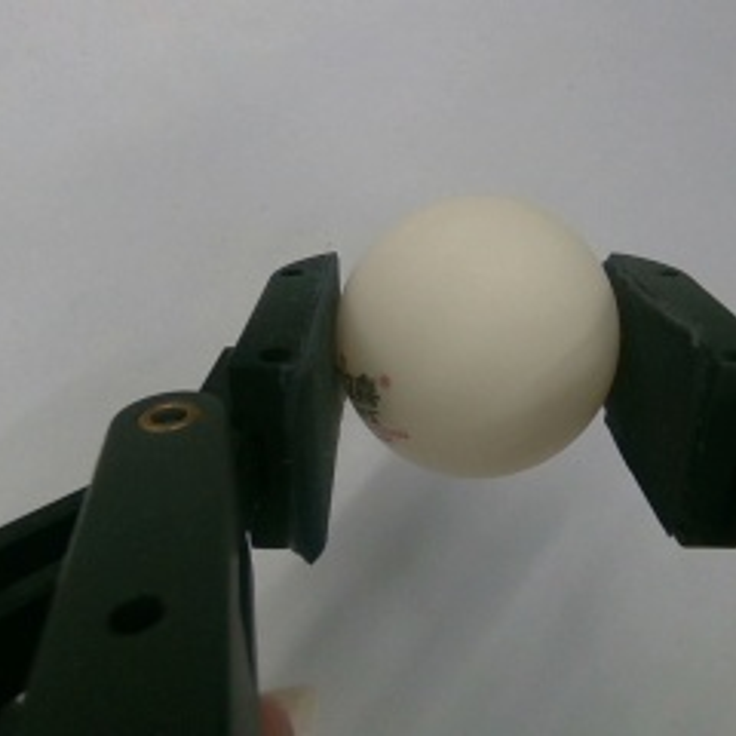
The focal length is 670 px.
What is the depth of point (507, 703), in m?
0.136
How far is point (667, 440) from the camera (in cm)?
9.0
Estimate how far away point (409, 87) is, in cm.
20.2
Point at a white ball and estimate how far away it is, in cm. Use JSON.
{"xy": [455, 400], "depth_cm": 9.1}
